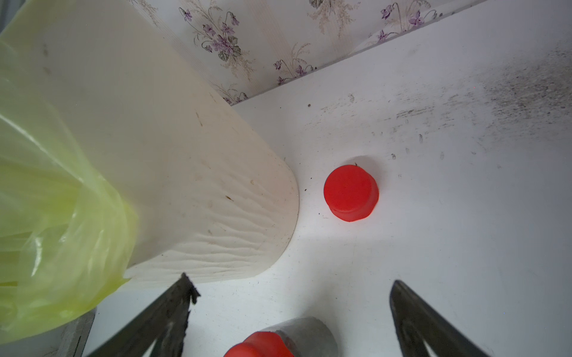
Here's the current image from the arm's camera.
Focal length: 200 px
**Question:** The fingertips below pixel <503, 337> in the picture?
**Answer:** no

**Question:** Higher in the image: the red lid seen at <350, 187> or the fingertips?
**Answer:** the red lid seen at <350, 187>

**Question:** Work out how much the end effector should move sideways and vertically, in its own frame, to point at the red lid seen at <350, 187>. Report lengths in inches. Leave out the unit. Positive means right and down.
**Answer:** (3.2, 1.6)

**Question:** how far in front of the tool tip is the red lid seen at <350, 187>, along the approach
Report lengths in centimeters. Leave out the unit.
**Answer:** 16.9

